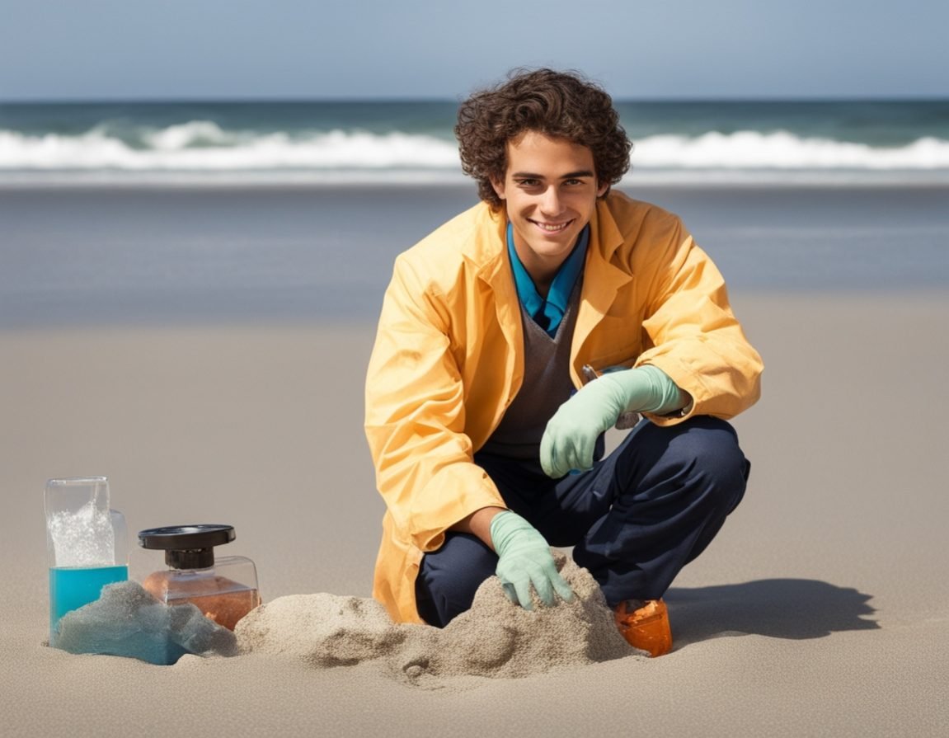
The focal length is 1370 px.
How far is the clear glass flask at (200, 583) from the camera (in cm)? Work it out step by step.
Endpoints: (142, 582), (258, 582)
Physical size ~ 21.9 cm
Apparent size = 258 - 142 = 116 px
Distance from the camera = focal length * physical size / apparent size = 1370 * 21.9 / 116 = 258.6 cm
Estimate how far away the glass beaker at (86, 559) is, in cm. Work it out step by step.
Endpoints: (47, 483), (53, 644)
Physical size ~ 31.7 cm
Apparent size = sqrt((53 - 47)**2 + (644 - 483)**2) = 161 px
Distance from the camera = focal length * physical size / apparent size = 1370 * 31.7 / 161 = 269.7 cm
